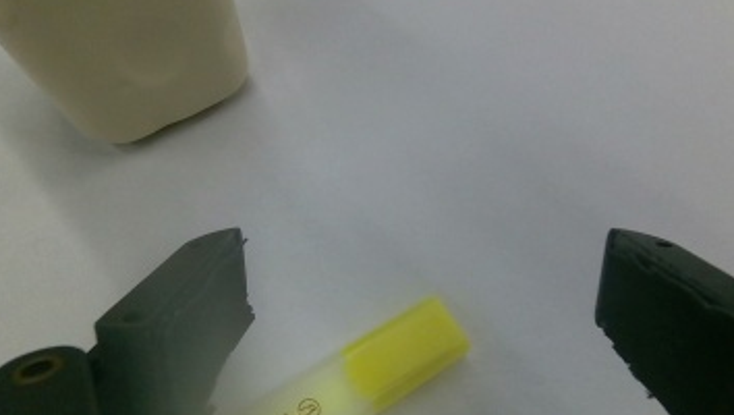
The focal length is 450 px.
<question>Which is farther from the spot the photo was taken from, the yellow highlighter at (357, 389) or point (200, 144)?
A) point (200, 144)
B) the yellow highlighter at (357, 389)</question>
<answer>A</answer>
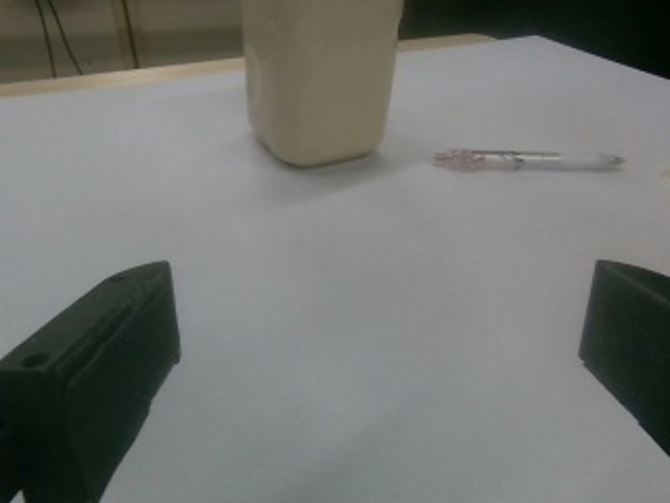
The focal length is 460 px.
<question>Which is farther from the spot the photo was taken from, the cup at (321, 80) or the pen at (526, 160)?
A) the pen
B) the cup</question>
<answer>A</answer>
